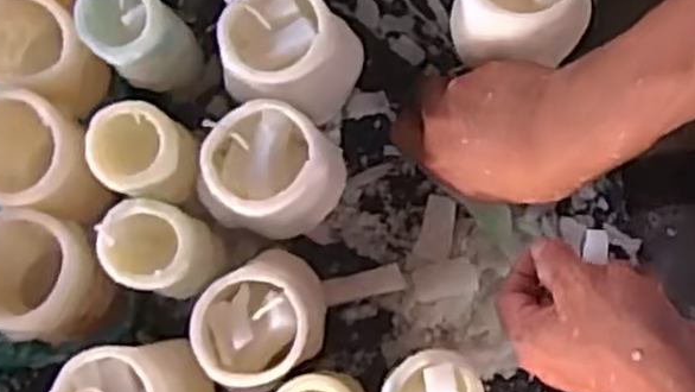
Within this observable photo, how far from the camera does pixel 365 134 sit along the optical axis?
59.9 cm

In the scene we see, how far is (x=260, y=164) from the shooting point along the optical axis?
49.2cm

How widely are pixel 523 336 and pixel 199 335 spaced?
0.172 m

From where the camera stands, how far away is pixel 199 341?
0.483 meters

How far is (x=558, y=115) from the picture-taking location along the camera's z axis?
460 mm

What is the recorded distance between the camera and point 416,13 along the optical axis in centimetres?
60.8

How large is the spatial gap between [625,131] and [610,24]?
0.514m

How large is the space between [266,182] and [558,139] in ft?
0.521

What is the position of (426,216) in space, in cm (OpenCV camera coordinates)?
(5.2, 1.4, 58.6)

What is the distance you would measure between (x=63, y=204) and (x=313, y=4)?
0.605 feet

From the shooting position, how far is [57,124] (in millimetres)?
525

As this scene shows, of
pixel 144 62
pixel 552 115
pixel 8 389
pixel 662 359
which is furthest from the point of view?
pixel 8 389

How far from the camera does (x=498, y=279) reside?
1.873ft

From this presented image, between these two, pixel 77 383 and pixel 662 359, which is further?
pixel 77 383

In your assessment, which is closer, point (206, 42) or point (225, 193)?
point (225, 193)

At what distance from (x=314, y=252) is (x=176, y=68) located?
146 millimetres

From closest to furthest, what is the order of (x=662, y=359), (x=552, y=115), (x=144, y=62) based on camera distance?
(x=662, y=359)
(x=552, y=115)
(x=144, y=62)

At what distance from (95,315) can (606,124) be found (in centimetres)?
32.8

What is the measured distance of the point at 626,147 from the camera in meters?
0.447

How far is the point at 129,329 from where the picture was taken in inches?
22.78

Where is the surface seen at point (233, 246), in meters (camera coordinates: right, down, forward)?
(-0.072, 0.032, 0.569)

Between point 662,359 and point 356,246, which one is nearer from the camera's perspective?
point 662,359

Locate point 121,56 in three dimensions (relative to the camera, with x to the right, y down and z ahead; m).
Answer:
(-0.128, -0.079, 0.513)
